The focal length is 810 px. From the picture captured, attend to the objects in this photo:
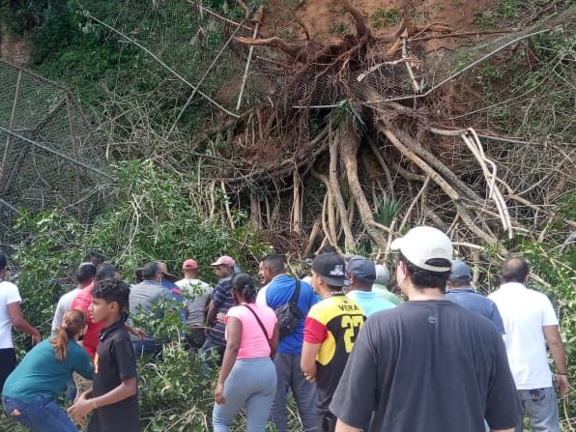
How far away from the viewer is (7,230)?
27.2 ft

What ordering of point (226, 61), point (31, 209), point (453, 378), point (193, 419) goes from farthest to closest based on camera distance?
point (226, 61)
point (31, 209)
point (193, 419)
point (453, 378)

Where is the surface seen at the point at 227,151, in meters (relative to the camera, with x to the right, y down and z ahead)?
(-0.95, -1.01, 12.64)

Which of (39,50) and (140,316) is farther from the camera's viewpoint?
(39,50)

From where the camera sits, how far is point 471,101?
12464mm

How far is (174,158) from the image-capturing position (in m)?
12.3

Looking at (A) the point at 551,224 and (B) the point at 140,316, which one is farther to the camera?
(A) the point at 551,224

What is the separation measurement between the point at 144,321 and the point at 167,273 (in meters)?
0.91

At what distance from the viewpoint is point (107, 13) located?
1514cm

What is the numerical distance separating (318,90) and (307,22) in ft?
11.6

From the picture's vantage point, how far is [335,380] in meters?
4.19

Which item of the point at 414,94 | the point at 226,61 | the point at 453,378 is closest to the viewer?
the point at 453,378

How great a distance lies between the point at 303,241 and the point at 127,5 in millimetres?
6736

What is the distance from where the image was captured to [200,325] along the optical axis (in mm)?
6665

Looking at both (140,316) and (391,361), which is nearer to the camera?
(391,361)

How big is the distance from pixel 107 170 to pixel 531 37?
6815mm

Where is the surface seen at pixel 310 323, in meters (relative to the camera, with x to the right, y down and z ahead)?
(0.11, 0.55, 4.17)

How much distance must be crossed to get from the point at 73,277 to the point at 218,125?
237 inches

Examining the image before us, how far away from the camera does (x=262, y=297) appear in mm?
5754

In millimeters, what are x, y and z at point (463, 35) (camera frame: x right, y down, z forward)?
(2460, -2540, 11490)

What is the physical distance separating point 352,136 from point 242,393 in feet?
22.6

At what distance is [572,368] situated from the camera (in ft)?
20.9

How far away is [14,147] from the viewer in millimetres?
8904
